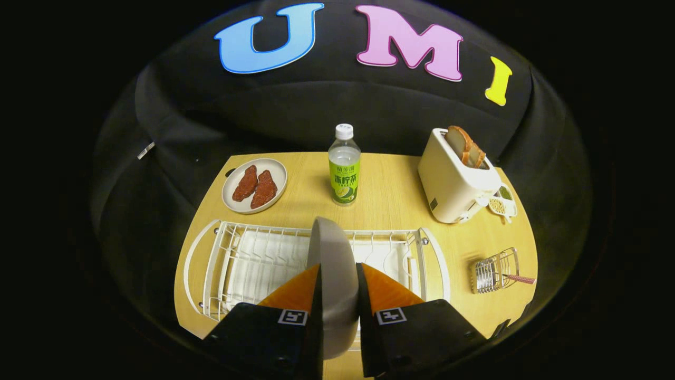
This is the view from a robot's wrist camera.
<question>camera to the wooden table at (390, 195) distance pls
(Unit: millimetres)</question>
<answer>441mm</answer>
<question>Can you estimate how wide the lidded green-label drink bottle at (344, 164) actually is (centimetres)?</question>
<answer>6cm</answer>
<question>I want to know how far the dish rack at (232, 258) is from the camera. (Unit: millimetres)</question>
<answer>307mm</answer>
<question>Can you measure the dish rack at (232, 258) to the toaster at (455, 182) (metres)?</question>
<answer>0.51m</answer>
